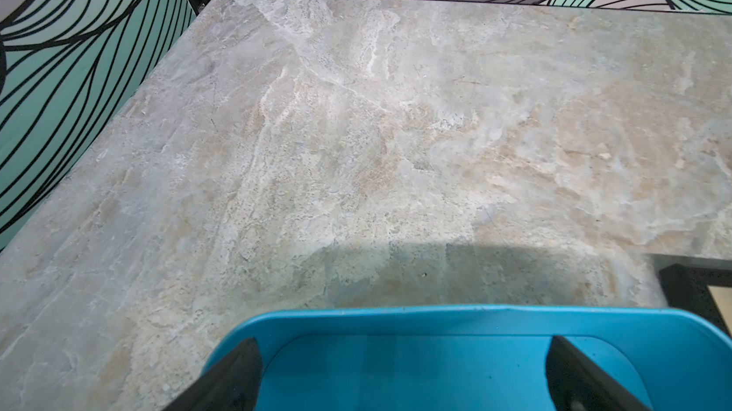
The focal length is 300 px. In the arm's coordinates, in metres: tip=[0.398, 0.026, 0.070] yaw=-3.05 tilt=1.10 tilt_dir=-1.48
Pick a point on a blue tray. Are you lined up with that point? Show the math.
Blue tray: at (401, 370)
Going straight down, the gripper lands at: (401, 373)
Error right in the image ≈ 0.001 m
Error up in the image ≈ 0.001 m
Image right, in the arm's axes = (cos(yaw), sin(yaw)) = (cos(-3.05), sin(-3.05)) = (-0.996, -0.091)
Image up, in the arm's axes = (-sin(yaw), cos(yaw)) = (0.091, -0.996)
Move = error right · image right + error up · image up = 0.001 · (-0.996, -0.091) + 0.001 · (0.091, -0.996) = (-0.001, -0.001) m
Target = tip + move = (0.398, 0.026) + (-0.001, -0.001) = (0.397, 0.025) m
Distance to move = √((-0.001)² + (-0.001)²) = 0.001 m
Lined up (within 0.02 m)? 0.001 < 0.02, so yes
